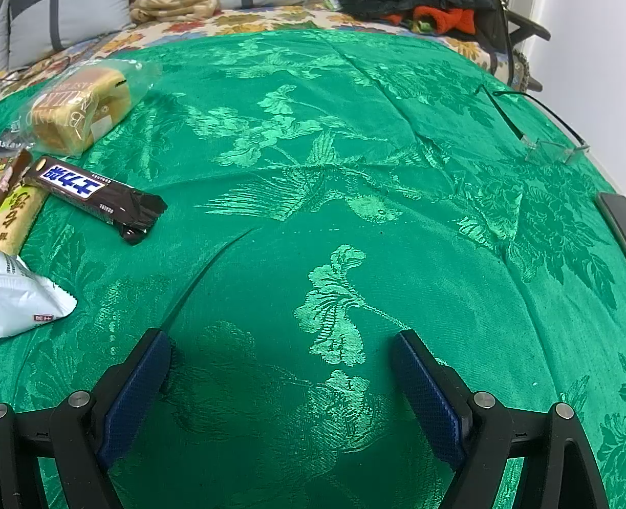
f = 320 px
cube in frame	no
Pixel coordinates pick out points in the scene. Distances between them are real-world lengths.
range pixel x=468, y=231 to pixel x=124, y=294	17.7 centimeters
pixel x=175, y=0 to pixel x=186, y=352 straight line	108.4 centimeters
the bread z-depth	16.0 centimeters
